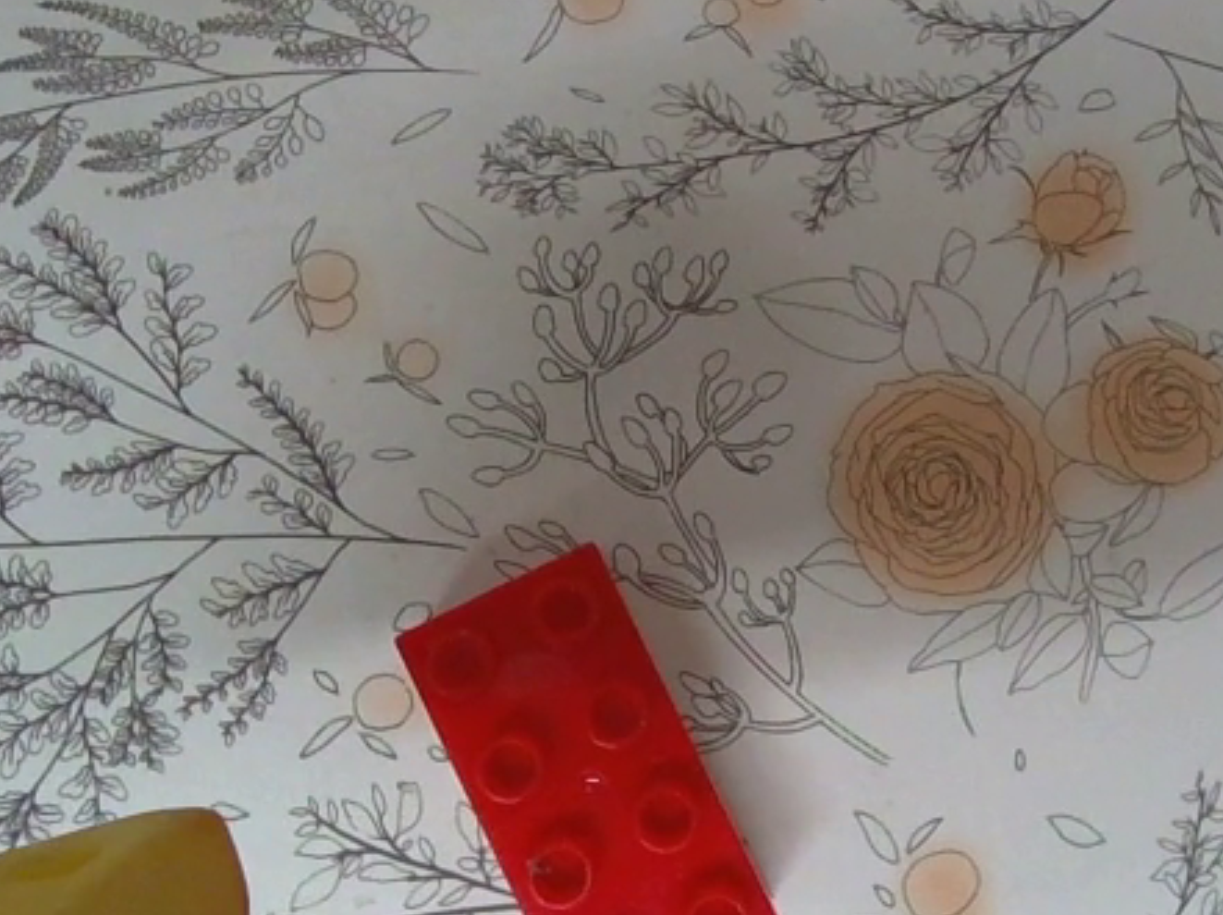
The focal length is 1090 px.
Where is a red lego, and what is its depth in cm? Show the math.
Pixel: (622, 852)
Opposite edges: (490, 842), (692, 743)
Apparent size = sqrt((692 - 490)^2 + (842 - 743)^2) = 225 px
Actual size ≈ 3.1 cm
Depth = focal length * actual size / apparent size = 1090 * 3.1 / 225 = 15.0 cm
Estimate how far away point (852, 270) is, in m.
0.19
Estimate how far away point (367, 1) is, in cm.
18.4
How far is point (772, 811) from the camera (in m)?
0.17
